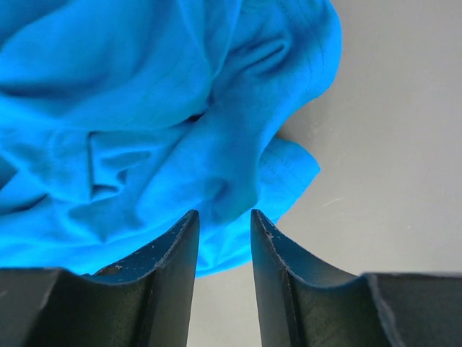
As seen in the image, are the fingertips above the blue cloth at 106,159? No
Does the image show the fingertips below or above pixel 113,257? Above
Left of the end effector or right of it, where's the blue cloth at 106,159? Left
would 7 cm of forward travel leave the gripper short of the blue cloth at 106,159 No
